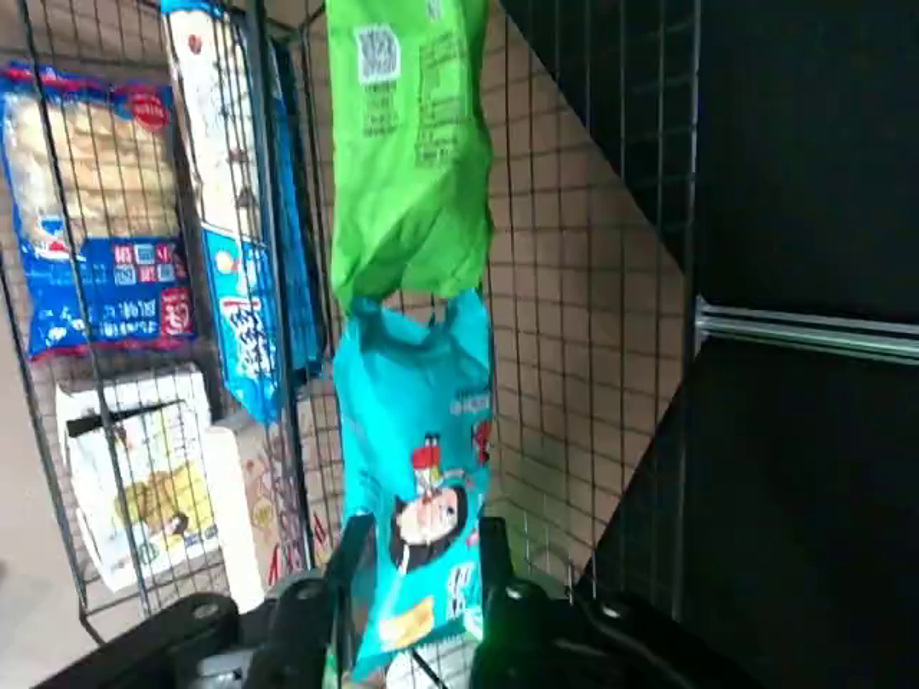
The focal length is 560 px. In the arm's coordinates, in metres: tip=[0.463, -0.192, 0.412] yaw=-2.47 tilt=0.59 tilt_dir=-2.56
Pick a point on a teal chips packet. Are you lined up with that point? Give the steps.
Teal chips packet: at (417, 474)
Spot straight below the gripper: (404, 519)
Gap right in the picture ~ 0.004 m
Gap up in the picture ~ 0.015 m
Picture right, in the arm's axes = (cos(yaw), sin(yaw)) = (cos(-2.47), sin(-2.47)) = (-0.783, -0.622)
Picture up, in the arm's axes = (-sin(yaw), cos(yaw)) = (0.622, -0.783)
Move = gap right * picture right + gap up * picture up = 0.004 * (-0.783, -0.622) + 0.015 * (0.622, -0.783) = (0.006, -0.014) m
New position = tip + move = (0.463, -0.192) + (0.006, -0.014) = (0.469, -0.206) m
Distance to move = sqrt(0.006**2 + (-0.014)**2) = 0.015 m
Lined up (within 0.02 m)? 0.015 < 0.02, so yes
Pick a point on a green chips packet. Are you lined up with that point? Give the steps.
Green chips packet: at (411, 144)
Spot straight below the gripper: (404, 519)
Gap right in the picture ~ 0.009 m
Gap up in the picture ~ 0.111 m
Picture right, in the arm's axes = (cos(yaw), sin(yaw)) = (cos(-2.47), sin(-2.47)) = (-0.783, -0.622)
Picture up, in the arm's axes = (-sin(yaw), cos(yaw)) = (0.622, -0.783)
Move = gap right * picture right + gap up * picture up = 0.009 * (-0.783, -0.622) + 0.111 * (0.622, -0.783) = (0.062, -0.093) m
New position = tip + move = (0.463, -0.192) + (0.062, -0.093) = (0.525, -0.285) m
Distance to move = sqrt(0.062**2 + (-0.093)**2) = 0.112 m
Lined up (within 0.02 m)? 0.112 >= 0.02, so no
